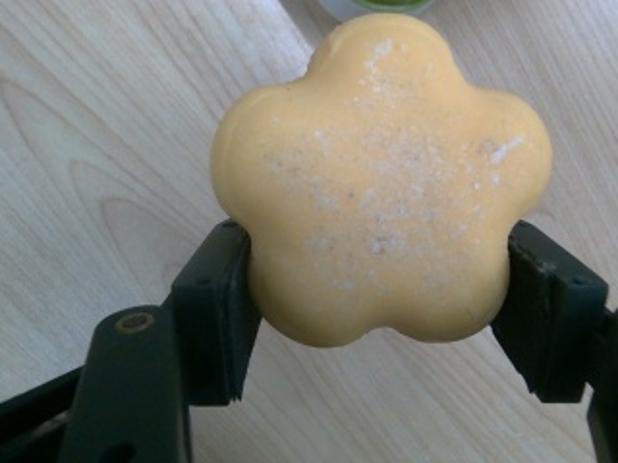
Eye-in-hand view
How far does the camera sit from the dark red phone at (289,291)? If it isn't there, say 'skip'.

skip

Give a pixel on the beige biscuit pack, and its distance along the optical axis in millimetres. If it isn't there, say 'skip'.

skip

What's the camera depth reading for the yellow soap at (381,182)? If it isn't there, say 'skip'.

69 mm.

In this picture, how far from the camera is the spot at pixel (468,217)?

70 mm.

